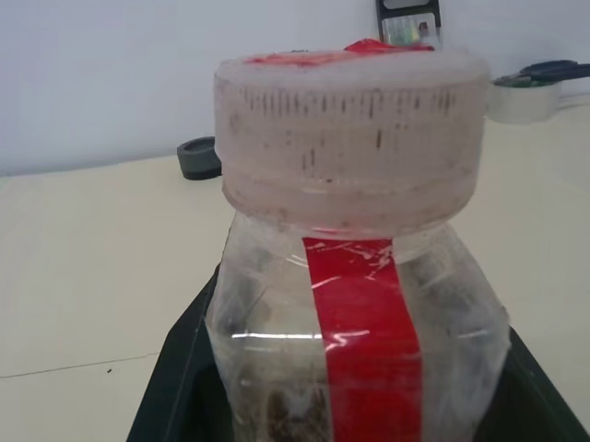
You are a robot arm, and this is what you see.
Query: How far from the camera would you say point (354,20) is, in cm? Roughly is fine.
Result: Depth: 49 cm.
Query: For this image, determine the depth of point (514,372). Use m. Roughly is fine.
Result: About 0.07 m.
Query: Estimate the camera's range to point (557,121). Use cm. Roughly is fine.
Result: It's about 47 cm away.
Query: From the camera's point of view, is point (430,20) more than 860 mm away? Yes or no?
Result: no
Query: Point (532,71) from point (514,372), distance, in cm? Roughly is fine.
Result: Somewhere around 57 cm.
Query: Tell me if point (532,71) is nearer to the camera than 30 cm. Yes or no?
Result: no
